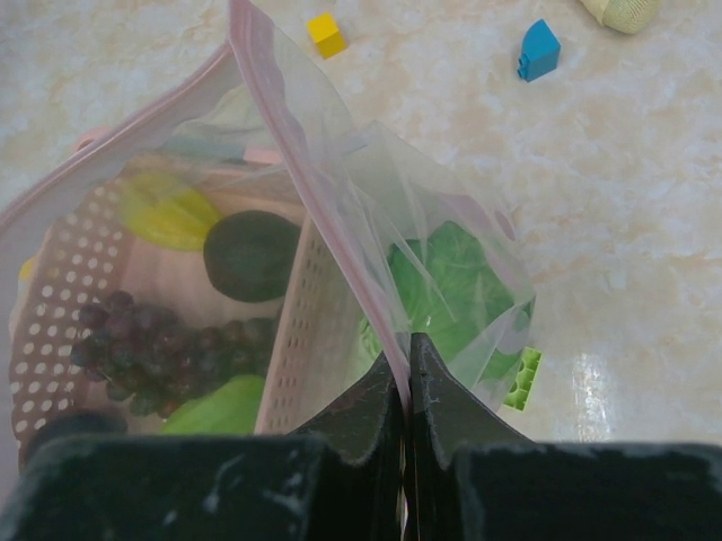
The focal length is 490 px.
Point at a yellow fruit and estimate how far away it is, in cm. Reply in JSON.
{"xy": [168, 214], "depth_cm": 39.5}
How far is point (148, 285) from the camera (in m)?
0.422
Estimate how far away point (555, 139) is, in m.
0.421
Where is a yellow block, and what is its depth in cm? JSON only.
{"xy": [322, 27], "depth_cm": 44.3}
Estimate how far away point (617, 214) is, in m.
0.401
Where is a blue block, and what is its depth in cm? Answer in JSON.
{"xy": [540, 44], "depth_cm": 40.6}
